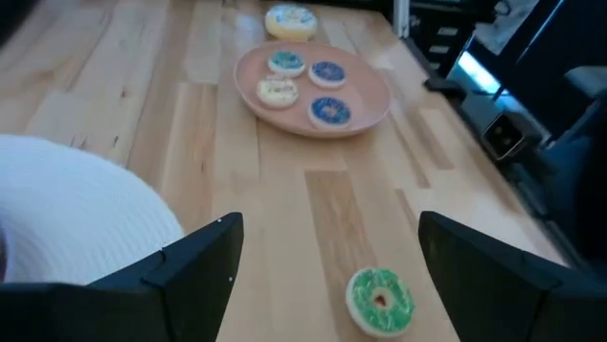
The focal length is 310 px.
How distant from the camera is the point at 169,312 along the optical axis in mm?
61

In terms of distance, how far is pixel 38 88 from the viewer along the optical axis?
0.328 meters

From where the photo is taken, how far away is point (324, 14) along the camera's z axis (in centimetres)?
59.2

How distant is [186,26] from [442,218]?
497 millimetres

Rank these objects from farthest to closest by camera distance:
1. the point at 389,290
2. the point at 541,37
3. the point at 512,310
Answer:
the point at 541,37
the point at 389,290
the point at 512,310

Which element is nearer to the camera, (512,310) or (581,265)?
(512,310)

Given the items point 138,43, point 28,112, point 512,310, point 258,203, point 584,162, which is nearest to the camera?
point 512,310

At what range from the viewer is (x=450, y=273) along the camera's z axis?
0.087 m

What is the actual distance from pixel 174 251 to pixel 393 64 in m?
0.498

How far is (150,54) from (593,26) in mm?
2390

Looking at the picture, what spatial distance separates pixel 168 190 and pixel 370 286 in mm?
183

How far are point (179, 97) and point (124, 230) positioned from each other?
7.01 inches

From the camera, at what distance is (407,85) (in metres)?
0.459

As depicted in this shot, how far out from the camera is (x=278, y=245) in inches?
9.77

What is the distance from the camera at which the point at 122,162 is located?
0.918 feet

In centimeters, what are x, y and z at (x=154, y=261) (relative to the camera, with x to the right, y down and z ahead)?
(-3.4, 2.0, 7.0)

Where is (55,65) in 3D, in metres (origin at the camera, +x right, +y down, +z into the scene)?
(-0.288, -0.122, 0.359)

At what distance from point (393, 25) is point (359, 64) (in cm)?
24.5

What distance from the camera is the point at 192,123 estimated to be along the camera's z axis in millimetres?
330

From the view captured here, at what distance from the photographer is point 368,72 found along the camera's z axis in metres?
0.418

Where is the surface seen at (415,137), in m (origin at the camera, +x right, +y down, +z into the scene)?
(0.135, -0.041, 0.375)

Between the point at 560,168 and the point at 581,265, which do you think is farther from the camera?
the point at 560,168

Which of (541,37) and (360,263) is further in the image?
(541,37)
